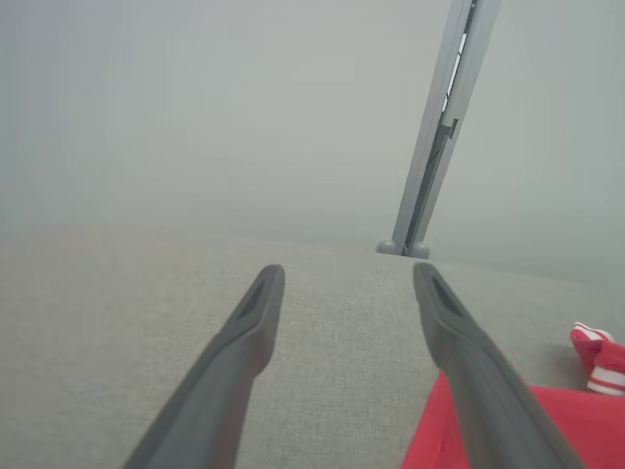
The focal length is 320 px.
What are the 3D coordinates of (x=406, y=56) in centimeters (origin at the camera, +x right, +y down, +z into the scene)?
(15.6, -29.6, 53.4)

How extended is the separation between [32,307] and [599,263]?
0.945 metres

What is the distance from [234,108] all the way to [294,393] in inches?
21.38

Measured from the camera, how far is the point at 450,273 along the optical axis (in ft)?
1.248

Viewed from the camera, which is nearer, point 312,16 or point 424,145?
point 312,16

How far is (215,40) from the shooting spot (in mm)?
574

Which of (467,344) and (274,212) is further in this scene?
(274,212)

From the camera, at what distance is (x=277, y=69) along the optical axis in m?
0.579

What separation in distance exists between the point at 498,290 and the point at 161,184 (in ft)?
2.191

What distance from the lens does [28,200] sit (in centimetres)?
80.1

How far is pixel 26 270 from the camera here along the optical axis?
1.068ft

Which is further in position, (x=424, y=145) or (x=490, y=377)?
(x=424, y=145)

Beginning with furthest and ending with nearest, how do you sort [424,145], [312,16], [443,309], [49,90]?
[49,90], [424,145], [312,16], [443,309]

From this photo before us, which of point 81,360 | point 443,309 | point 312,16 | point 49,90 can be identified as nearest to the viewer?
point 443,309

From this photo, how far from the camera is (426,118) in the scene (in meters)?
0.577

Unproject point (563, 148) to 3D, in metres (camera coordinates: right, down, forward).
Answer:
(0.472, -0.165, 0.559)

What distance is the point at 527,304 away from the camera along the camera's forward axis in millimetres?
327

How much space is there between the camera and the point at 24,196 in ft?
2.616

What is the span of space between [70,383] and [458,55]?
64.9 cm

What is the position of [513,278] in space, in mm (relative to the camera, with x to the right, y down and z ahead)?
(256, 56, 383)

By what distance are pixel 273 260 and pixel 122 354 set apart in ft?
0.556

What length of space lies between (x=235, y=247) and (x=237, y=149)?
1.072 ft

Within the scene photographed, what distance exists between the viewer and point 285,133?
24.82 inches
